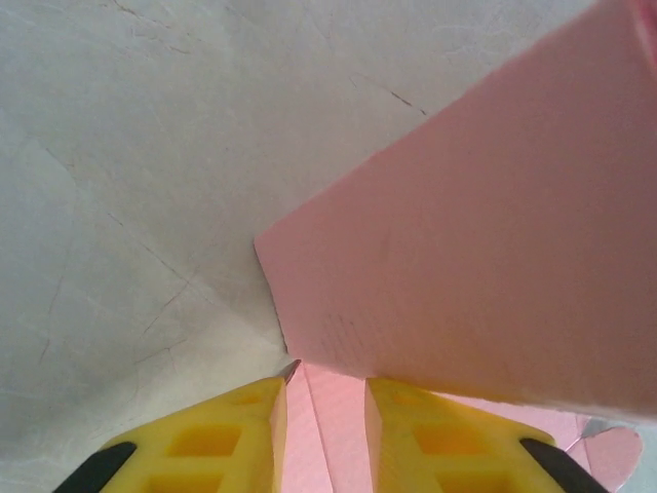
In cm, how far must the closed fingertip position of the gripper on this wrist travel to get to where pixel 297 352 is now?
3.0

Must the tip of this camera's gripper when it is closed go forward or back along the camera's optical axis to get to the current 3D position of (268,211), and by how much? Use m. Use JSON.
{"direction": "forward", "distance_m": 0.029}

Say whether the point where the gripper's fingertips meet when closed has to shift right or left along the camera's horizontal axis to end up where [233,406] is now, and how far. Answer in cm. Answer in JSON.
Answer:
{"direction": "left", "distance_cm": 1.8}

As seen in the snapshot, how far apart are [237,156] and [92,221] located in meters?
0.042

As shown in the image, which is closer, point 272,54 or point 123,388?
point 123,388

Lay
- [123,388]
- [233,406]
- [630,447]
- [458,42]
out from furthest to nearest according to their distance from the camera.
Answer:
1. [630,447]
2. [458,42]
3. [123,388]
4. [233,406]

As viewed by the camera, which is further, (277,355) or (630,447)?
(630,447)

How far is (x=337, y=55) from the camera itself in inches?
5.26

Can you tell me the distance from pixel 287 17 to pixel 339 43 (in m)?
0.019

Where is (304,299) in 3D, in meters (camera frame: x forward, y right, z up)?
(0.105, -0.005, -0.013)

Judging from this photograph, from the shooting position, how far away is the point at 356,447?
138mm

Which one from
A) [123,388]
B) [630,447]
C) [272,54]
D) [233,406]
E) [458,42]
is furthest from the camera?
[630,447]

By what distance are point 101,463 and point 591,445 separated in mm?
237

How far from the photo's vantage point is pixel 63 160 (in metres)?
0.095

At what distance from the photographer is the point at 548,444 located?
0.062m

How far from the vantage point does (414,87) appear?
0.494 feet

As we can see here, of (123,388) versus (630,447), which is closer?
(123,388)

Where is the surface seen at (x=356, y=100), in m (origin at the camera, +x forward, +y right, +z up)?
(0.137, 0.012, 0.050)

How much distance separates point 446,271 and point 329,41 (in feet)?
0.329

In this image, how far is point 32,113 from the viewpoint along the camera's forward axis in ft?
0.301

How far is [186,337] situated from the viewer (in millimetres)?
109

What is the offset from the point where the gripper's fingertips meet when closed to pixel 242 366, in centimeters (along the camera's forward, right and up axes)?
(2.5, -2.4, 0.1)

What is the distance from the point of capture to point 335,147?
133 millimetres

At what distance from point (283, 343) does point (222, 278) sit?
0.028 metres

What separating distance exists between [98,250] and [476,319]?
0.288 ft

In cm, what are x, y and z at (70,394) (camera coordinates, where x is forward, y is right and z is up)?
(9.6, -6.1, -3.5)

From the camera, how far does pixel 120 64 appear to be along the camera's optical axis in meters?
0.101
